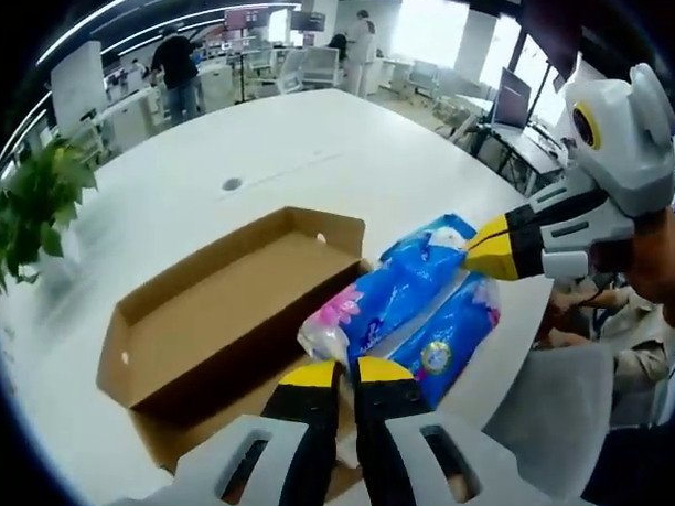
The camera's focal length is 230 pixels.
**Question:** Is pixel (x=161, y=273) more than 600 mm from where the picture was taken?
**Answer:** No

**Question:** Can you measure pixel (x=315, y=148) to pixel (x=245, y=322)? [millimetres] Roughly is fine.
**Answer:** Around 474 mm

**Question:** At what distance from the camera does pixel (x=245, y=322) appear? [millimetres] Roughly is fine.
**Answer:** Around 190 mm

